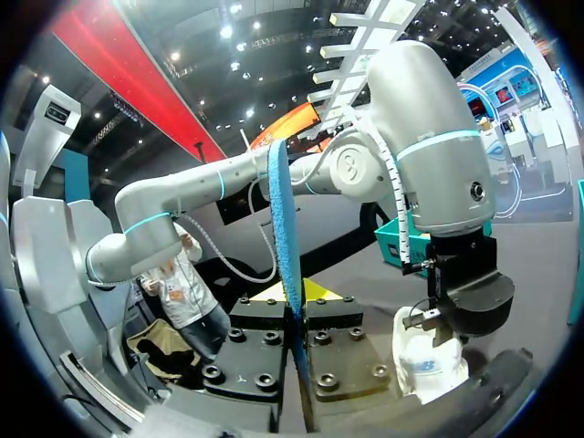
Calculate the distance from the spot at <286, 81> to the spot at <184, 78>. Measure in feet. About 11.0 feet, straight-line.
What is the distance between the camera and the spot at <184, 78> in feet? It's 12.8 feet away.
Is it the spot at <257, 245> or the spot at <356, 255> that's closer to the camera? The spot at <356, 255> is nearer.
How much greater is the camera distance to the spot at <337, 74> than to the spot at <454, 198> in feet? 17.9 feet.
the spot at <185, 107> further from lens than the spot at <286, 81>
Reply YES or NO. NO
